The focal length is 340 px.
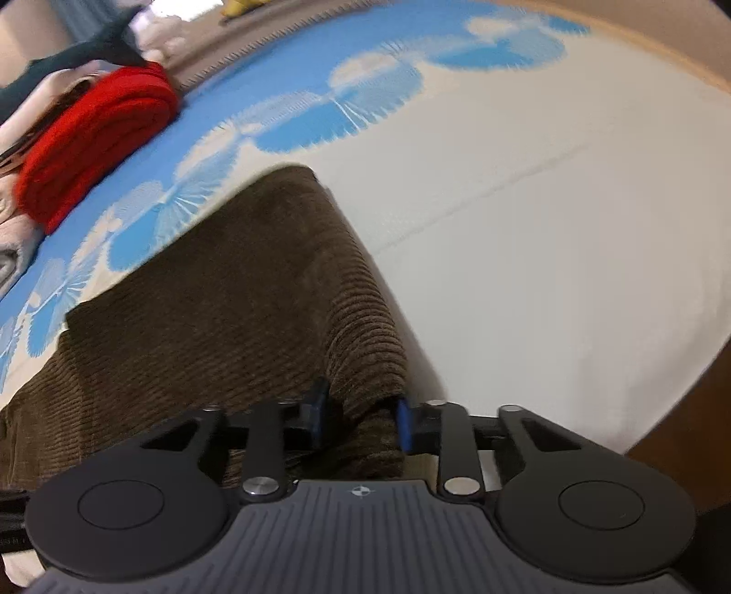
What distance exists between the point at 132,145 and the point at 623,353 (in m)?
1.062

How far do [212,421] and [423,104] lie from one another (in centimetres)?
44.5

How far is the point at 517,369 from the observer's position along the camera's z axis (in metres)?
0.193

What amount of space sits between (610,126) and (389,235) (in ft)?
1.012

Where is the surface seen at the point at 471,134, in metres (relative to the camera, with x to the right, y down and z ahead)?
(0.116, -0.190, 0.327)

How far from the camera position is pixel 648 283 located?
18.8 cm

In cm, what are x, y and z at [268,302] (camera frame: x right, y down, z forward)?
(-5.5, -0.3, 19.2)

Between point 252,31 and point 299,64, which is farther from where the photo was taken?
point 252,31

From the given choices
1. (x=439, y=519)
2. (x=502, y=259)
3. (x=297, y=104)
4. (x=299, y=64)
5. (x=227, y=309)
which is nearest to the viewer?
(x=439, y=519)

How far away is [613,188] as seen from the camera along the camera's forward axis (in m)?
0.238

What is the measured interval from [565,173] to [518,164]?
4.7 cm

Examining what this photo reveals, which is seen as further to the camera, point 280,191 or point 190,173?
point 190,173

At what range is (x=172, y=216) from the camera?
1.416 ft

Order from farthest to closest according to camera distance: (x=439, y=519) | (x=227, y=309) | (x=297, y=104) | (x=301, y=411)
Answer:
1. (x=297, y=104)
2. (x=227, y=309)
3. (x=301, y=411)
4. (x=439, y=519)

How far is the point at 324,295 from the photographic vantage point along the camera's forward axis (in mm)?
172

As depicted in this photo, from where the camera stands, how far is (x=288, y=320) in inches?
7.11

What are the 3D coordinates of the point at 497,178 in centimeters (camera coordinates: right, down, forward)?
(12.1, -11.9, 28.1)

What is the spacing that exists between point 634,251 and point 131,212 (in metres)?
0.723

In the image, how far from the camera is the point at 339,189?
0.332m

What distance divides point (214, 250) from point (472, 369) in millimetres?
192

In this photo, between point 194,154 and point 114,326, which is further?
point 194,154

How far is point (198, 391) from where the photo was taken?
0.591 feet

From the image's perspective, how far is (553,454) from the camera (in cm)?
6.3
